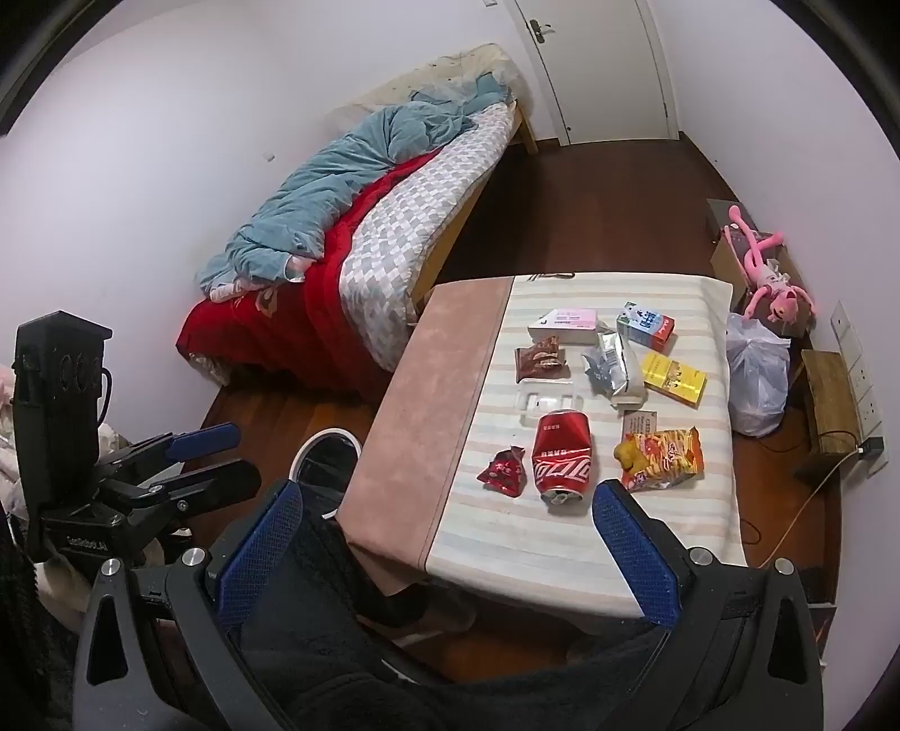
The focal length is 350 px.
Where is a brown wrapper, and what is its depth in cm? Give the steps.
Location: (539, 356)
Opposite edges: (515, 361), (559, 356)
Span in pixels = sqrt((559 - 515)^2 + (361 - 356)^2) = 44 px
True span: about 7.0 cm
Distance = focal length * true span / span in pixels = 350 * 7.0 / 44 = 55.7 cm
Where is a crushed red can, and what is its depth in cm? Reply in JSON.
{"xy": [563, 459], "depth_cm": 39.9}
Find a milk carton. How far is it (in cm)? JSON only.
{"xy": [647, 326], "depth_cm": 46.1}
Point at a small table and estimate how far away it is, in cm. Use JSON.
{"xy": [428, 360], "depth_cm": 65.0}
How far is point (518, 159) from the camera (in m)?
2.102
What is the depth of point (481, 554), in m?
0.415
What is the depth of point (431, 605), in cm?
65.4
